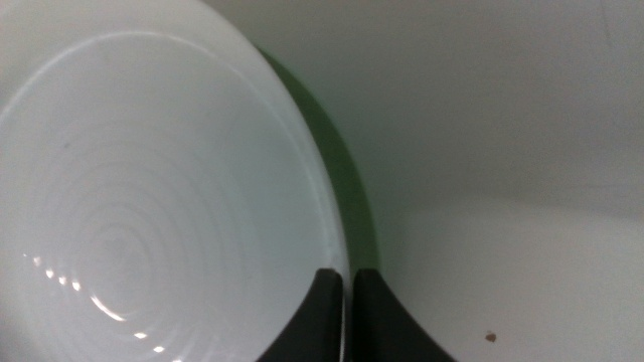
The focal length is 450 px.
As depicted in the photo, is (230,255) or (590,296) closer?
(590,296)

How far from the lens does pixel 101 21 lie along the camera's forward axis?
17.4 cm

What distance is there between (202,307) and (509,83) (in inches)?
4.95

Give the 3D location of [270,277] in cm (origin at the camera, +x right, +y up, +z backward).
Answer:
(-1.5, -3.1, -15.2)

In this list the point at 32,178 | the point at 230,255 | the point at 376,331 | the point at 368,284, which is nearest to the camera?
the point at 376,331

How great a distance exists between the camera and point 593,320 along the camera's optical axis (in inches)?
5.17

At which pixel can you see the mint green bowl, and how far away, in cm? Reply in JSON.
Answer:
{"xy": [342, 176], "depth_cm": 15.5}

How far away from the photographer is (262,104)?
0.156 meters

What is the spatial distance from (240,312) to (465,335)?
0.239 feet

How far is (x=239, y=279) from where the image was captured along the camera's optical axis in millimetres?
155

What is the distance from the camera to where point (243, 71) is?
0.159 meters

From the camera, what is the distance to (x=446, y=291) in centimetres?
14.3

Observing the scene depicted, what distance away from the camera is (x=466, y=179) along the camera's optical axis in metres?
0.144

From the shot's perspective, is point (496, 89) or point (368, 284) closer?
point (368, 284)

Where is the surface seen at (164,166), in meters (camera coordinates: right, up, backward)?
(-0.054, 0.006, -0.163)

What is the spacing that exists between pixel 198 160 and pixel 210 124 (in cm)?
1.3

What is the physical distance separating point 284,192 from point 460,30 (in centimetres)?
7.8

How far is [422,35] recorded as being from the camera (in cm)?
15.2
